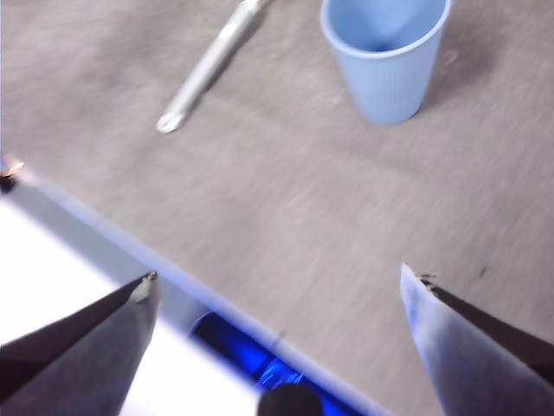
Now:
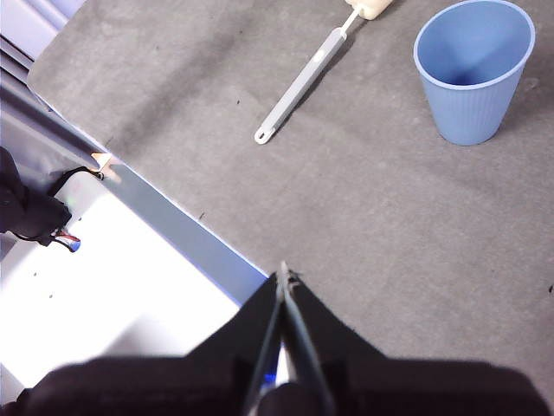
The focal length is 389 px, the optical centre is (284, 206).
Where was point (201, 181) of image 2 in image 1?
[98, 179]
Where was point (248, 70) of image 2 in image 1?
[150, 50]
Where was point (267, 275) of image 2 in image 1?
[180, 282]
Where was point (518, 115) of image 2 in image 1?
[438, 90]
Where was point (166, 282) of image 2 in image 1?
[59, 302]
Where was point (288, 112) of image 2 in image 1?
[196, 95]
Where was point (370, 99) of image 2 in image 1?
[286, 78]
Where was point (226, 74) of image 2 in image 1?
[124, 55]
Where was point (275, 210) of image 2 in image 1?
[187, 207]
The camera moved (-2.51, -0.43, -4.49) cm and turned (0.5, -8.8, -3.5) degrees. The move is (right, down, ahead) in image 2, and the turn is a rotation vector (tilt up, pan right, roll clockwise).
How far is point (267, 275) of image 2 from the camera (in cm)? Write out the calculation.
Same point in image 1: (180, 282)
Lens distortion: small
Corrected for the turn = (180, 282) rotated by (-0.5, 8.8, 3.5) degrees = (237, 279)
Shift in x = 237 - 267 = -30 px
Pixels from centre = 237 - 284 = -47 px
Depth = (focal length · move right - pixels from centre · move ahead) / shift = (389 · (-2.51) - (-47) · (-4.49)) / (-30) = (-976.39 - 211.03) / (-30) = -1187.42 / (-30) = 39.6 cm
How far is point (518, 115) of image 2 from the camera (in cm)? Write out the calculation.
Same point in image 1: (438, 90)
Lens distortion: small
Corrected for the turn = (438, 90) rotated by (-0.5, 8.8, 3.5) degrees = (519, 97)
Shift in y = 97 - 115 = -18 px
Pixels from centre = 97 - 206 = -109 px
Depth = (focal length · move down - pixels from centre · move ahead) / shift = (389 · (-0.43) - (-109) · (-4.49)) / (-18) = (-167.27 - 489.41) / (-18) = -656.68 / (-18) = 36.5 cm
